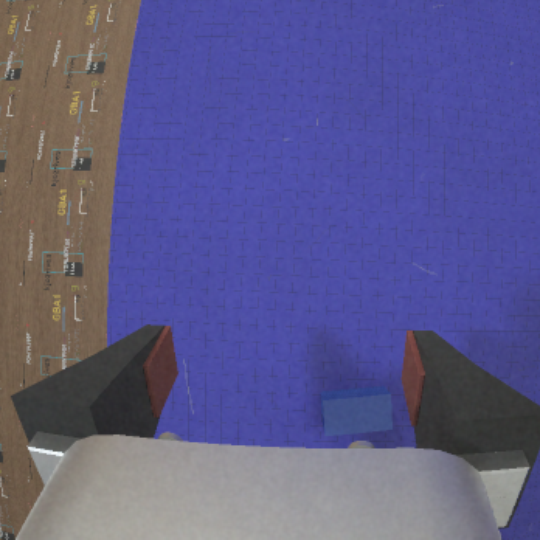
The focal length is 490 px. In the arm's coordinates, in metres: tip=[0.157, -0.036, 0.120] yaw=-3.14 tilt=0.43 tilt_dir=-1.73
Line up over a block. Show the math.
Block: at (356, 410)
Spot straight below the gripper: (287, 319)
Gap right in the picture ≈ 0.035 m
Gap up in the picture ≈ -0.044 m
Picture right, in the arm's axes = (cos(yaw), sin(yaw)) = (cos(-3.14), sin(-3.14)) = (-1.000, -0.002)
Picture up, in the arm's axes = (-sin(yaw), cos(yaw)) = (0.002, -1.000)
Move = gap right × picture right + gap up × picture up = 0.035 × (-1.000, -0.002) + (-0.044) × (0.002, -1.000) = (-0.035, 0.044) m
Goal = tip + move = (0.157, -0.036) + (-0.035, 0.044) = (0.122, 0.008) m
Distance to move = √((-0.035)² + 0.044²) = 0.056 m
Already lined up (within 0.02 m)? 0.056 ≥ 0.02, so no
